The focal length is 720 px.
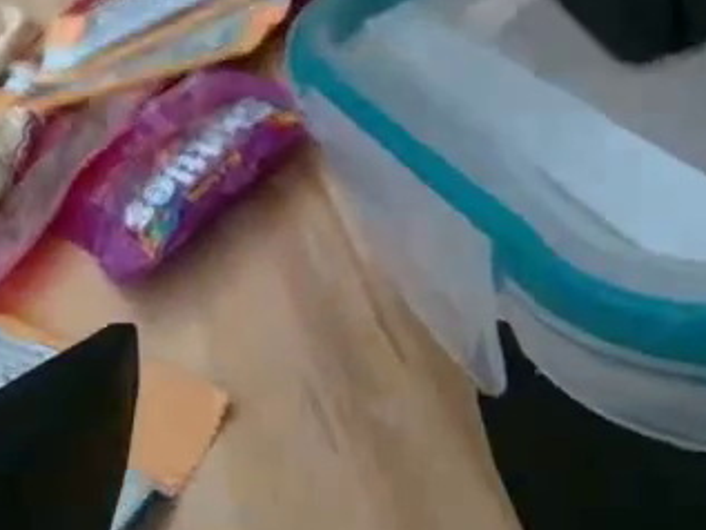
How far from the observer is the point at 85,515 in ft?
0.257

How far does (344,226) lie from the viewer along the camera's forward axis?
19.8cm

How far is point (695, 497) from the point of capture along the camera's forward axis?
2.71 inches

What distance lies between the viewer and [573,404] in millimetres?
87

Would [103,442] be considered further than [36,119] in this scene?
No

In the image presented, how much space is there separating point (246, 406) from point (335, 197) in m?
0.067

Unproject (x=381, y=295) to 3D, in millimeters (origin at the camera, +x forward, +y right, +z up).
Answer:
(178, 6, -7)

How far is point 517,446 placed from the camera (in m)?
0.099

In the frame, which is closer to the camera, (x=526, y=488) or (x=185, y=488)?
(x=526, y=488)

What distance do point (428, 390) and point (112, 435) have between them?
8.4 cm

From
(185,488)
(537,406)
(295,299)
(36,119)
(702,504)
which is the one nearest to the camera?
(702,504)

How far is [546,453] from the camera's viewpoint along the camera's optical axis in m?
0.092

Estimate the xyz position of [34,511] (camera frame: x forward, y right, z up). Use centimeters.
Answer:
(6.4, -2.9, -2.3)

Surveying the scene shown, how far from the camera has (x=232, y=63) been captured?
263mm

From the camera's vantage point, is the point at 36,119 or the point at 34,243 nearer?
the point at 34,243

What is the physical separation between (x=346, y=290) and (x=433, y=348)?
29mm

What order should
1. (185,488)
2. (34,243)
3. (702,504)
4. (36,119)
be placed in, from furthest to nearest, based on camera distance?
(36,119) → (34,243) → (185,488) → (702,504)

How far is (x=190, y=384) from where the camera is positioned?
0.576 feet

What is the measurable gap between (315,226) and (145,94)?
0.104 meters

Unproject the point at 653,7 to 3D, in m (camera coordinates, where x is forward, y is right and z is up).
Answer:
(0.090, 0.035, 0.030)

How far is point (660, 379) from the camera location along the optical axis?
80mm

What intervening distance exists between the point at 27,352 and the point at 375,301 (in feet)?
0.323
